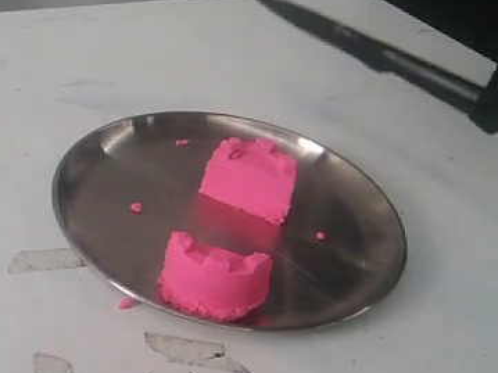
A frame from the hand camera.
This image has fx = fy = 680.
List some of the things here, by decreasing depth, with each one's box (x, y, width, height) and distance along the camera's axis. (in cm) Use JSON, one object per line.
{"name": "round metal plate", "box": [53, 112, 353, 218], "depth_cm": 51.5}
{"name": "pink dough piece", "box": [200, 137, 97, 88], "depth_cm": 48.7}
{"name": "pink dough piece", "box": [160, 232, 112, 90], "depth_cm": 41.5}

